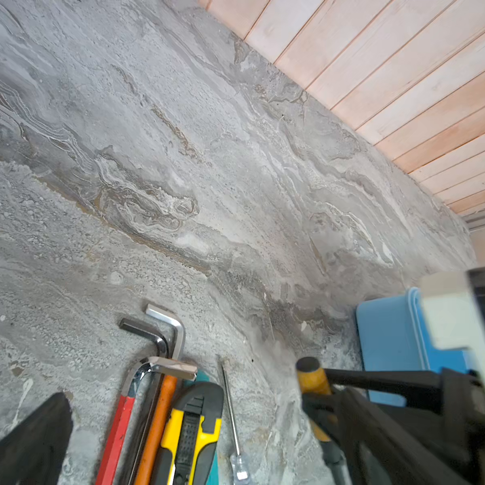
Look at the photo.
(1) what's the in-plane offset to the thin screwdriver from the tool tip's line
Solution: The offset is 3.0 centimetres right and 16.9 centimetres down.
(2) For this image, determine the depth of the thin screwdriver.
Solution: It's about 23.2 centimetres away.
